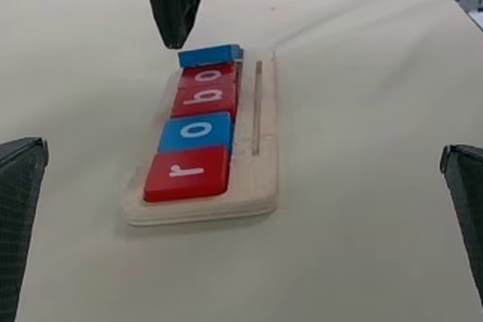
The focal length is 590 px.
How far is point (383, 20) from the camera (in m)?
0.36
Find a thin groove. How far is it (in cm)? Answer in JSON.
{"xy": [258, 81], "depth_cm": 29.2}
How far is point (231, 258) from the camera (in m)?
0.19
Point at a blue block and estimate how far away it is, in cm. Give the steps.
Location: (201, 130)
Edges: (163, 134), (232, 130)
Size in the image = √((232 - 163)² + (134 - 130)²) = 69 px
True size ≈ 3.0 cm
Depth = focal length × true size / size in the image = 590 × 3.0 / 69 = 25.7 cm
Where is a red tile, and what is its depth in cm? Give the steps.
Location: (193, 173)
Edges: (148, 178), (228, 169)
Size in the image = √((228 - 148)² + (178 - 169)²) = 81 px
True size ≈ 3.1 cm
Depth = focal length × true size / size in the image = 590 × 3.1 / 81 = 22.6 cm
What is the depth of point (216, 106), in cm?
26.9
